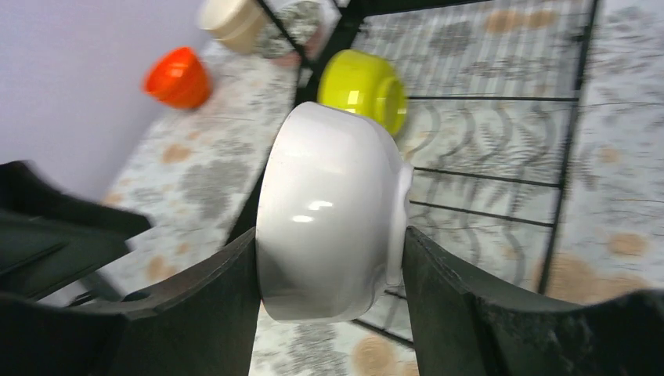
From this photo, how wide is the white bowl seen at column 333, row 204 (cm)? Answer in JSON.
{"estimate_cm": 5.8}
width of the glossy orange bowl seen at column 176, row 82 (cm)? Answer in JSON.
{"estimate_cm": 10.7}
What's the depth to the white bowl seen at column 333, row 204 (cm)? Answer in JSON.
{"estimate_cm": 12.1}
